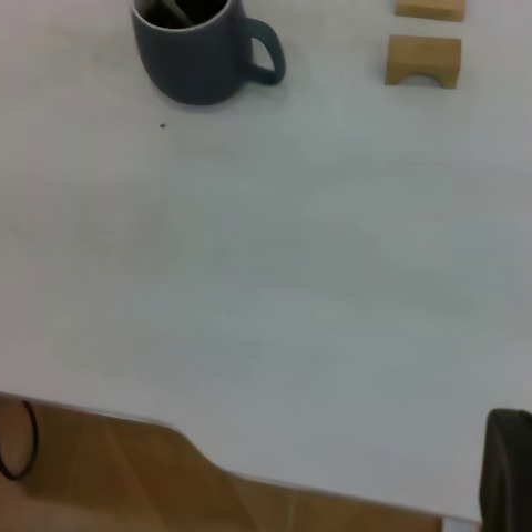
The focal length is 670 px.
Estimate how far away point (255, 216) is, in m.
0.526
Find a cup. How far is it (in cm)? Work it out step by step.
Position in the image: (192, 59)
Edges: (139, 53), (284, 53)
Apparent size = 284 - 139 = 145 px
Actual size ≈ 11.2 cm
Distance = focal length × actual size / apparent size = 670 × 11.2 / 145 = 51.8 cm
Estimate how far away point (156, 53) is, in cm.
50.7
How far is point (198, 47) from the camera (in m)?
0.504
